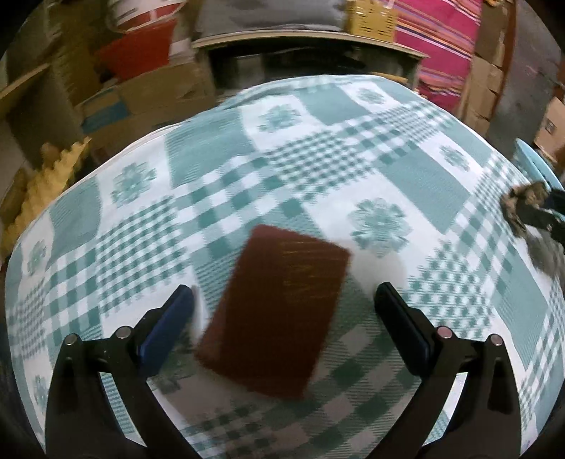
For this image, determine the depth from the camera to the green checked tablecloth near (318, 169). ~16.5 centimeters
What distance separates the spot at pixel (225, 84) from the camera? ~58.5 centimeters
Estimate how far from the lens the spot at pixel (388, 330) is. ~8.9 centimeters
